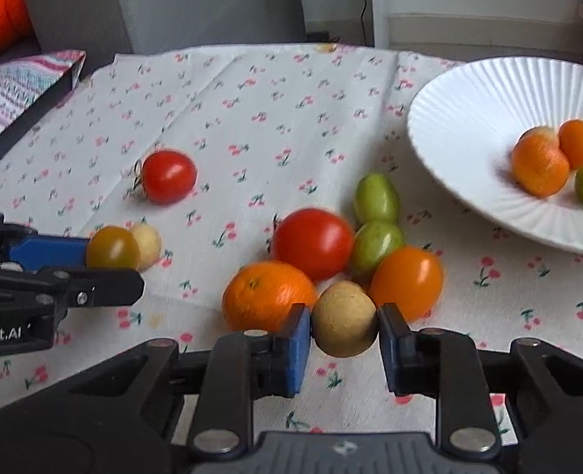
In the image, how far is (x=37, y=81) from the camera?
45.1cm

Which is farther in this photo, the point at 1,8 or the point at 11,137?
the point at 1,8

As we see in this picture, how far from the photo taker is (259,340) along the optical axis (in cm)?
10.7

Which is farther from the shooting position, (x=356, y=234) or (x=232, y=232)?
(x=232, y=232)

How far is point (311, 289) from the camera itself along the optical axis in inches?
7.52

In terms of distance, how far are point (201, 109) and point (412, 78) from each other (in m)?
0.191

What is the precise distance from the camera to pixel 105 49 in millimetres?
510

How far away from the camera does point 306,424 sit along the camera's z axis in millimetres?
174

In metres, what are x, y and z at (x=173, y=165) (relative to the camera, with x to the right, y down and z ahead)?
(-0.079, -0.047, 0.281)

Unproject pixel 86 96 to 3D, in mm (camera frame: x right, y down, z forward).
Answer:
(-251, -163, 465)

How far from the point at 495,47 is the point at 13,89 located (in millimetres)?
1280

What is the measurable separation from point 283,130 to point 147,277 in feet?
0.521

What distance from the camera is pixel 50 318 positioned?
132 mm

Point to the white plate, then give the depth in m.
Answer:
(464, 96), 0.276 m

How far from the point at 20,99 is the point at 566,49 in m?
1.428

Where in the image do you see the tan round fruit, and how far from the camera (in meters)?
(343, 318), 0.139 meters

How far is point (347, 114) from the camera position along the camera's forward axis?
0.329m

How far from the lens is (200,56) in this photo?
18.41 inches

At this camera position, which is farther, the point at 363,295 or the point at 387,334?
the point at 363,295
